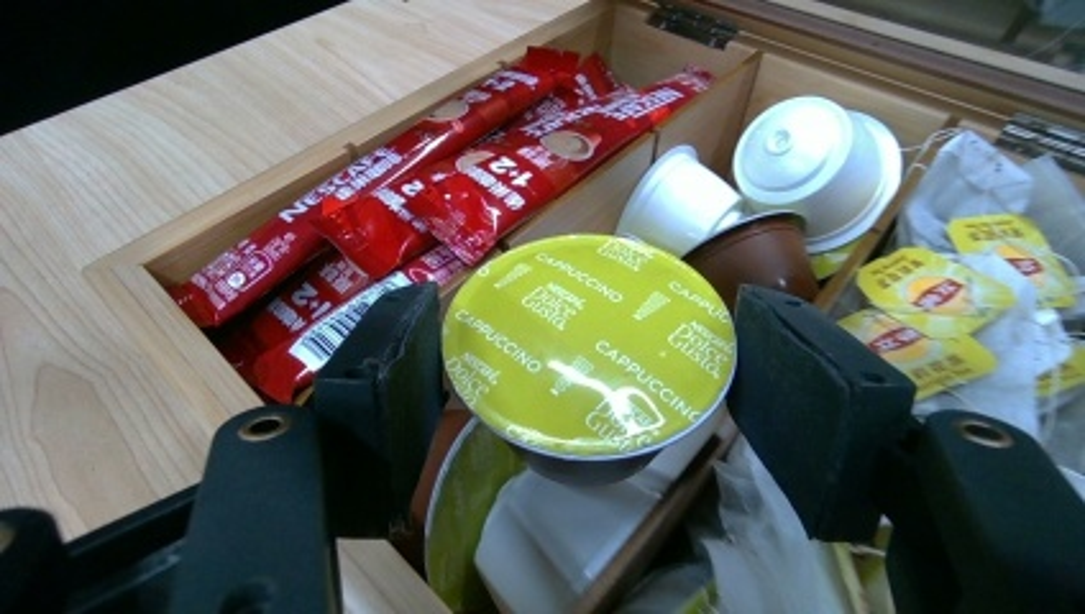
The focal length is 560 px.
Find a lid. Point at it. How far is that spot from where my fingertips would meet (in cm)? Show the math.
Where the fingertips would meet: pixel (585, 339), depth ≈ 11.2 cm
Lid: pixel (589, 328), depth ≈ 8.7 cm
Ahead = object depth - fingertip depth = 8.7 - 11.2 = -2.5 cm
Right of the fingertips ≈ -0.1 cm
Down from the fingertips ≈ -0.3 cm
Total distance = √(ahead² + right² + down²) = √((-2.5)² + (-0.1)² + (-0.3)²) = 2.5 cm
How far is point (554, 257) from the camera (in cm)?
9.9
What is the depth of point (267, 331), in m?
0.156
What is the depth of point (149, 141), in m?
0.303
